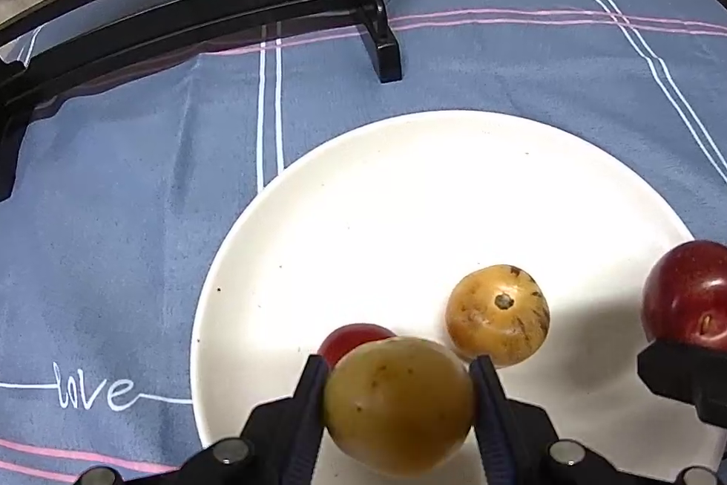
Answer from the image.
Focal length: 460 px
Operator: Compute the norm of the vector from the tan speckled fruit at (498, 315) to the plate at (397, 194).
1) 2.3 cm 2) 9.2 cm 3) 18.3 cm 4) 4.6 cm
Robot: 2
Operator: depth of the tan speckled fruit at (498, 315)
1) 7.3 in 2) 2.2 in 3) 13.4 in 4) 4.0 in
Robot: 1
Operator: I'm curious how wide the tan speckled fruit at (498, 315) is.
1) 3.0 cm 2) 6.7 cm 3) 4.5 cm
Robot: 3
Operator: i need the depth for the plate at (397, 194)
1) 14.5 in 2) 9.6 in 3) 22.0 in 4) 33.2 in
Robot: 2
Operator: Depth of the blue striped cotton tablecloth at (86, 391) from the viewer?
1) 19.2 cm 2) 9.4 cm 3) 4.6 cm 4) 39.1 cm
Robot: 1
